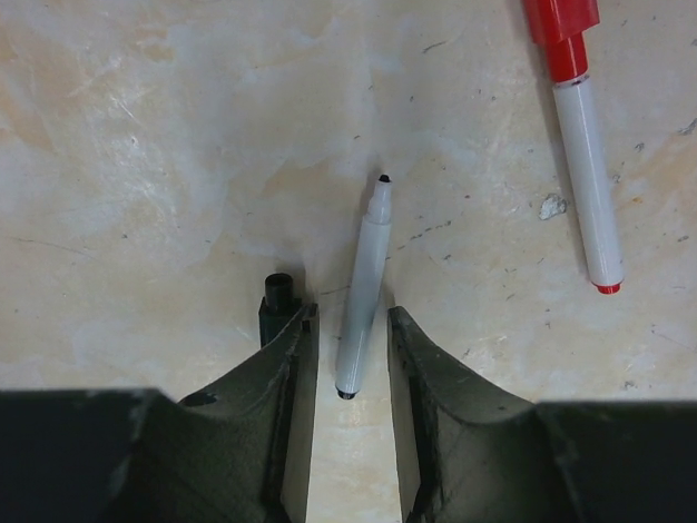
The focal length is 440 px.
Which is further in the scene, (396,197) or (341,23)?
(396,197)

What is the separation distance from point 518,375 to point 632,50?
0.376 ft

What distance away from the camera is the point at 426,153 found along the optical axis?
12.6 cm

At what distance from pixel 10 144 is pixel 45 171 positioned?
0.011 metres

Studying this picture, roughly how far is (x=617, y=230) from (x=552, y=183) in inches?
0.98

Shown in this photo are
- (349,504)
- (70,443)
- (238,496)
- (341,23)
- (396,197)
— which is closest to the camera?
(70,443)

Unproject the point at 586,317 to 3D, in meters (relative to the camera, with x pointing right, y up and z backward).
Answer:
(0.086, -0.020, -0.155)

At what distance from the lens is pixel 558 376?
0.553ft

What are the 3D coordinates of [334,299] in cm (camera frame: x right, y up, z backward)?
(-0.5, -1.3, -14.9)

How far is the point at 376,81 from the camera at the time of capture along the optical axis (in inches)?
4.61

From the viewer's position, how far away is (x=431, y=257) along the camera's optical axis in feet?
0.468

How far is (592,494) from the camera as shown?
2.9 centimetres

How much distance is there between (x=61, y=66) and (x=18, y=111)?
19 millimetres

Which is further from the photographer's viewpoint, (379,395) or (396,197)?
(379,395)

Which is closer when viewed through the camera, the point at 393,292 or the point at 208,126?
the point at 208,126

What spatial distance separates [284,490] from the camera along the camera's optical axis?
71 mm

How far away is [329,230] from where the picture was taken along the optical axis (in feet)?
0.450

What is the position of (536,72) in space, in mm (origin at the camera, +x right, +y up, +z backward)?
(51, 51, -117)

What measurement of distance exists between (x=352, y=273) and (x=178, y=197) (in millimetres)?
59

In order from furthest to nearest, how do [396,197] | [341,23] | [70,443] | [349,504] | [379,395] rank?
[349,504]
[379,395]
[396,197]
[341,23]
[70,443]

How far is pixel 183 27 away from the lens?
110mm

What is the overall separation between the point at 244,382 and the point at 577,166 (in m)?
0.107

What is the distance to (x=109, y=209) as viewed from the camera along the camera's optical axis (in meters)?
0.132
